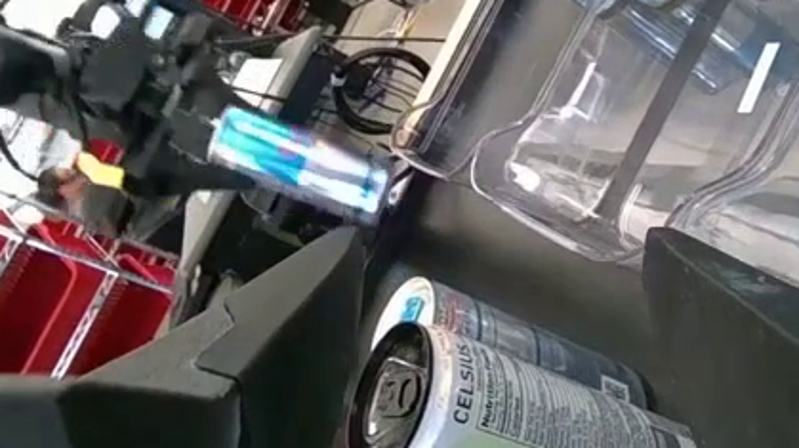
Pushing it away from the image centre, which direction does the blue-silver can at column 264, row 147 go: left or right?
Options: right | left
Answer: left
Which way should the camera pan to push the blue-silver can at column 264, row 147 out of the frame as quickly as possible: left or right?
Options: left | right
Answer: right
Under the rule 'ignore the blue-silver can at column 264, row 147 unless it is the nearer of it and the drink can at column 424, row 302 to the lens', is the blue-silver can at column 264, row 147 ignored?
Options: yes | no
Answer: yes
If two balls were rolled at equal speed straight from the camera, one to the blue-silver can at column 264, row 147 and one to the drink can at column 424, row 302, which object would be hit later, the drink can at column 424, row 302 or the blue-silver can at column 264, row 147?
Options: the drink can | the blue-silver can
Answer: the blue-silver can
